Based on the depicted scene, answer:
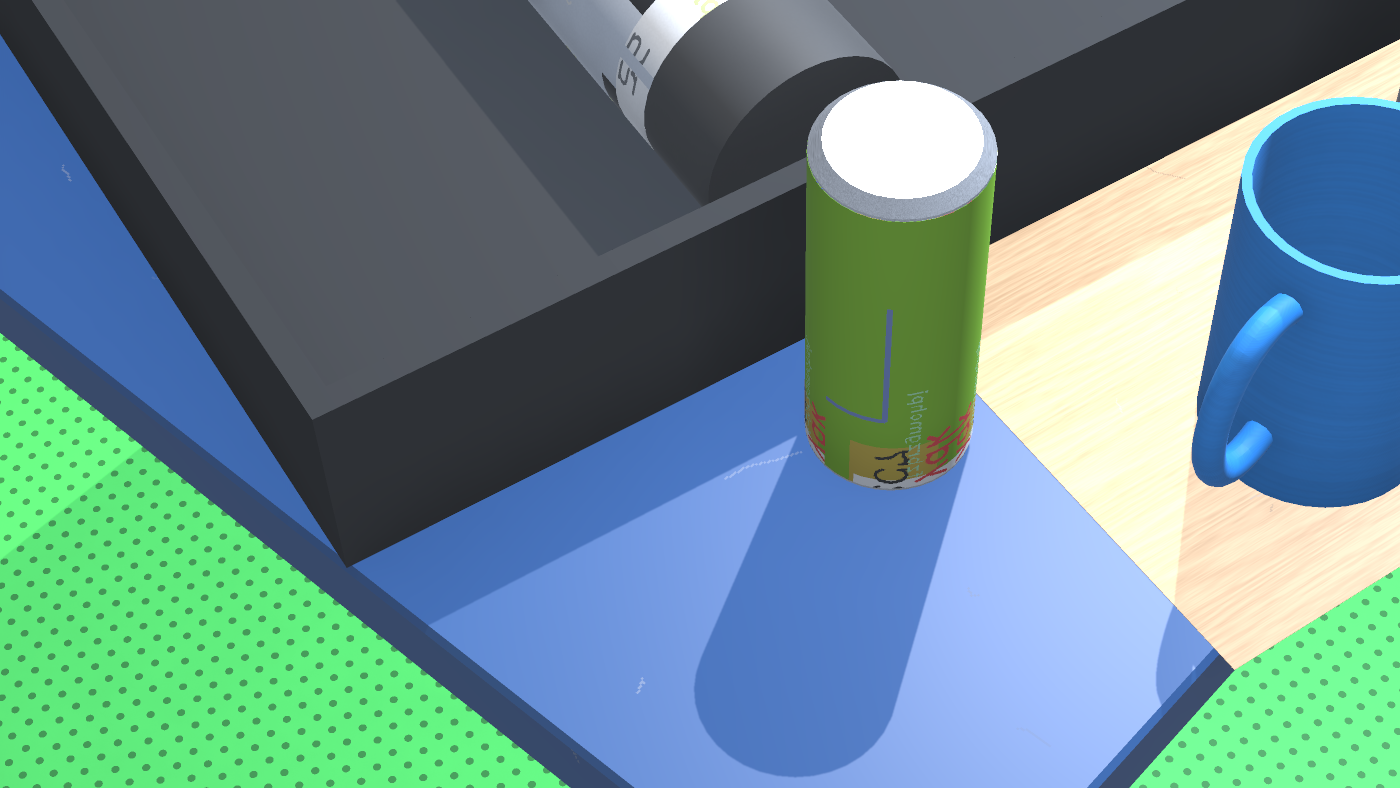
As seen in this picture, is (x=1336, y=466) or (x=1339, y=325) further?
(x=1336, y=466)

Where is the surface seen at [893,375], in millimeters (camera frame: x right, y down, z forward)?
(57, -5, 777)

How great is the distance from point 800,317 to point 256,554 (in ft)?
3.179

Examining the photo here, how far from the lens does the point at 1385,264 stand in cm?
82.3

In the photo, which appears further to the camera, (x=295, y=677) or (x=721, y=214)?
(x=295, y=677)

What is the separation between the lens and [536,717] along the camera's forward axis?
0.781 meters

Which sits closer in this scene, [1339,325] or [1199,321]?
[1339,325]

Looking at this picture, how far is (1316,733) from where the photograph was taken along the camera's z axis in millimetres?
1654

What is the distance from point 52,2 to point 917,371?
31.3cm

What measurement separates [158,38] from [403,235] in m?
0.136

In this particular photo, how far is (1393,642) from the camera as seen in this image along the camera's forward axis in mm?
1693

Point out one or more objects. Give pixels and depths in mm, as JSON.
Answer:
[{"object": "mug", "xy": [1309, 313], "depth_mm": 752}]

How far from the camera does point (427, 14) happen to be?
95.9 cm

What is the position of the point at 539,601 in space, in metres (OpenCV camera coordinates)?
(-0.049, 0.063, 0.805)

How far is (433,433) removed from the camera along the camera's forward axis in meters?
0.791

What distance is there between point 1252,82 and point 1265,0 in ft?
0.128

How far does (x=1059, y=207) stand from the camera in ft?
2.938

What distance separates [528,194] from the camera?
90.4 cm
